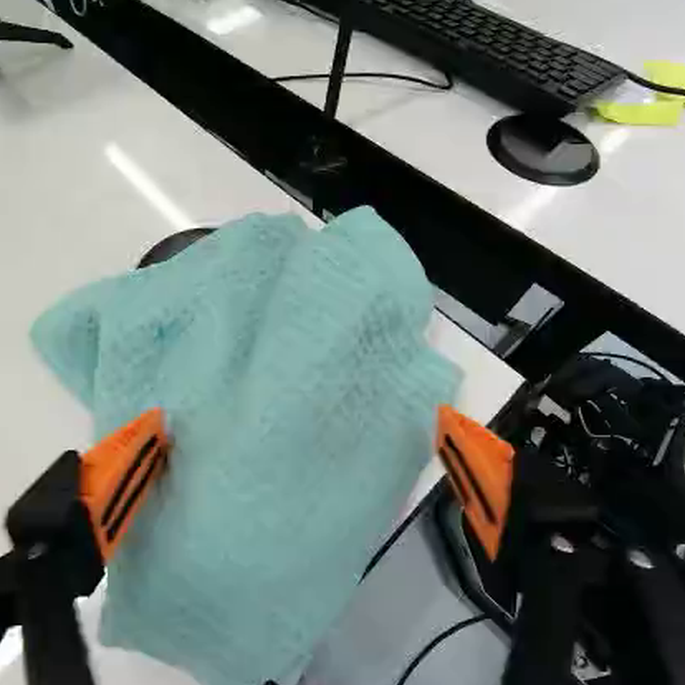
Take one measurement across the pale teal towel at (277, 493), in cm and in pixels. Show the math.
True size ≈ 21.0 cm
Edge pixels: (218, 232), (312, 648)
Size in pixels = √((312 − 218)² + (648 − 232)²) = 426 px
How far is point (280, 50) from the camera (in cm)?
39.1
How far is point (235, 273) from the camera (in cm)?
21.4
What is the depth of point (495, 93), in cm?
35.0
